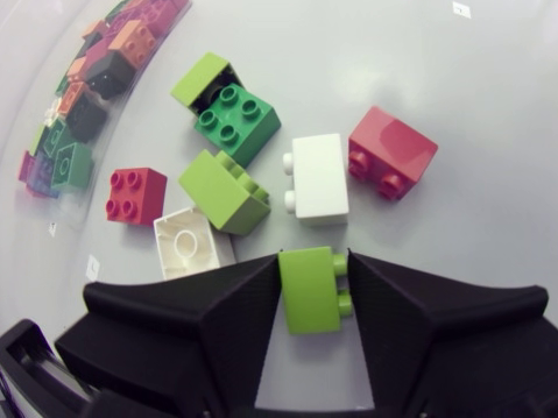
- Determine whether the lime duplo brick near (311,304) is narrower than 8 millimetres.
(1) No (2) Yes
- 1
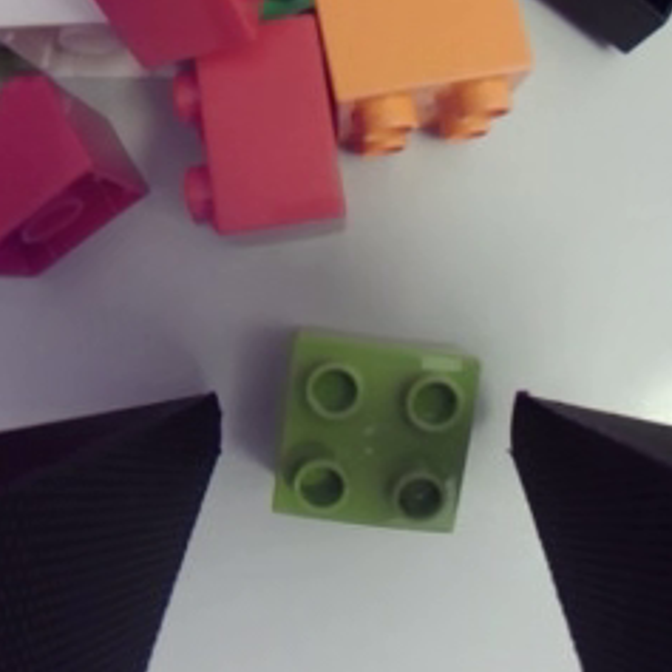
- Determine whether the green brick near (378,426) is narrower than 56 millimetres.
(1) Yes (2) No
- 1
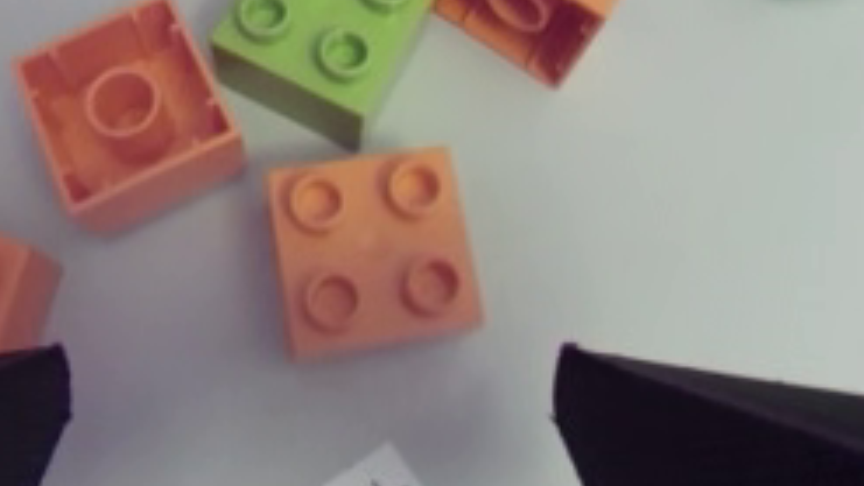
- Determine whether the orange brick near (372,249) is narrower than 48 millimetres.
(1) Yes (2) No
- 1
